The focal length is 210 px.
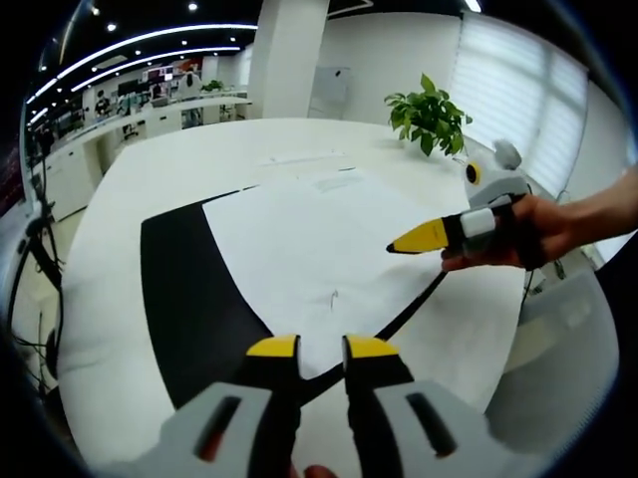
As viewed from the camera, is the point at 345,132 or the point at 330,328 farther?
the point at 345,132

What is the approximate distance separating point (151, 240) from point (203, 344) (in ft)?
0.586

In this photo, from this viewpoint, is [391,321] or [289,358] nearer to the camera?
[289,358]

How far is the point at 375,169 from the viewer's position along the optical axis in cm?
53.4

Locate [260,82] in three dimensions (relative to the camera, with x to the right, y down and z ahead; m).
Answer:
(-0.800, -2.061, 2.106)

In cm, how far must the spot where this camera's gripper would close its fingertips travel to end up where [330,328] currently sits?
7.2

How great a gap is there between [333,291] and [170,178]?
0.408 meters

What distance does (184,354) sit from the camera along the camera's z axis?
0.137m

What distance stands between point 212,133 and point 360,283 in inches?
29.22

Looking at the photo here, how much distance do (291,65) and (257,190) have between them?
109.87 inches

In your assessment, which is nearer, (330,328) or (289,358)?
(289,358)

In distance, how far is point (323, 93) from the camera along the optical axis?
287.2cm

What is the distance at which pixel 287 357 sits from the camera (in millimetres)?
86

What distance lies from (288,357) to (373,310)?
13.6 centimetres

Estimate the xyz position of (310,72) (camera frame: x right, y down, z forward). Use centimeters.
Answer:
(-15.8, -235.6, 227.3)

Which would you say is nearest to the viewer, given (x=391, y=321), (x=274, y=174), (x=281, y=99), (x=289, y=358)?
(x=289, y=358)

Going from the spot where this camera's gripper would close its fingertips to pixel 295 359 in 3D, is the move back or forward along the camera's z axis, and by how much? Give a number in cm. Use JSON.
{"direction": "back", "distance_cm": 3.1}

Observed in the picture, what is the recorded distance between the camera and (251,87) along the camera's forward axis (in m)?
2.275

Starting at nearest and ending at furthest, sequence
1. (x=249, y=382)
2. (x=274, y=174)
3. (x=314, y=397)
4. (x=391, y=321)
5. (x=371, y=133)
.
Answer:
(x=249, y=382), (x=314, y=397), (x=391, y=321), (x=274, y=174), (x=371, y=133)

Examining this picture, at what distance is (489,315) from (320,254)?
0.264 meters

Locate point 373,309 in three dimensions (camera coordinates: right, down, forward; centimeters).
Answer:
(5.3, 7.2, 20.3)

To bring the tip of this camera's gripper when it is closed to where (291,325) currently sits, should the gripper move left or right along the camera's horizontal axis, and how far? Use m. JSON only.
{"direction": "left", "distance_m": 0.031}

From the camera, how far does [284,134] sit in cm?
68.3

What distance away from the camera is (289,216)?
0.301m

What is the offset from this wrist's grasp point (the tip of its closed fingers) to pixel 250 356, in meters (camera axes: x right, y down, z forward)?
(-0.037, -0.004, -0.032)

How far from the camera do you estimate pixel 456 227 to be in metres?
0.157

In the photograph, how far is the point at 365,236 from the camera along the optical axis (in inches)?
11.37
